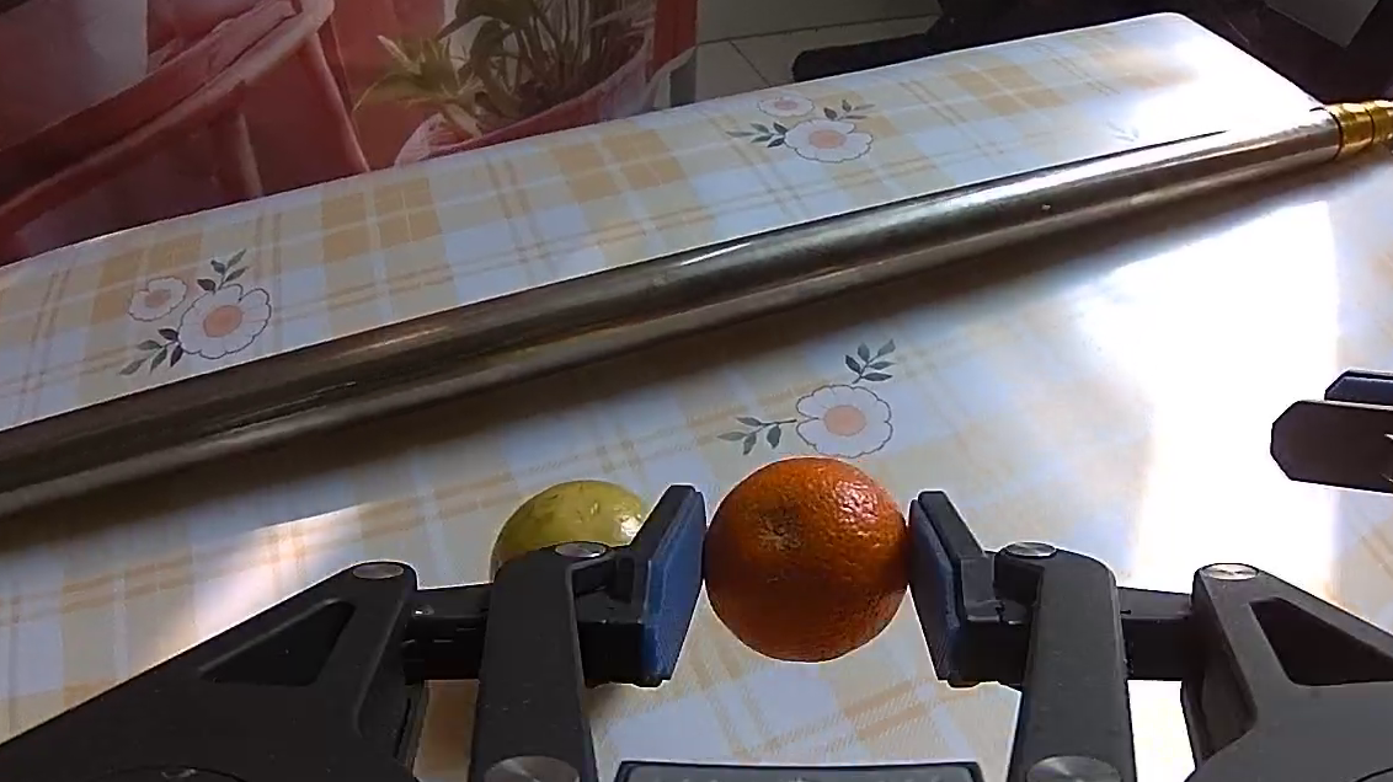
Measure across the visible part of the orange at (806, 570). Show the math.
Actual span ~ 3.3 cm
Endpoints: (806, 455), (806, 662)
Apparent span = 662 - 455 = 207 px
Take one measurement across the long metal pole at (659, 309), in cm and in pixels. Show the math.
Actual span ~ 2.5 cm
Endpoints: (647, 261), (667, 338)
Apparent span = sqrt((667 - 647)**2 + (338 - 261)**2) = 80 px
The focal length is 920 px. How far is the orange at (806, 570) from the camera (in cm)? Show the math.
Depth = focal length * actual span / apparent span = 920 * 3.3 / 207 = 14.7 cm
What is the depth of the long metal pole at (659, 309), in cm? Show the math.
Depth = focal length * actual span / apparent span = 920 * 2.5 / 80 = 28.8 cm
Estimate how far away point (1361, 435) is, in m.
0.171
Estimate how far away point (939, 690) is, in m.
0.221
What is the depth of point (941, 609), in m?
0.110
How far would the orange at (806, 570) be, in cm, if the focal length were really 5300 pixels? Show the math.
Depth = focal length * actual span / apparent span = 5300 * 3.3 / 207 = 84.5 cm
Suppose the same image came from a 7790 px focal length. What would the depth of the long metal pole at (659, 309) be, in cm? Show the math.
Depth = focal length * actual span / apparent span = 7790 * 2.5 / 80 = 243.4 cm
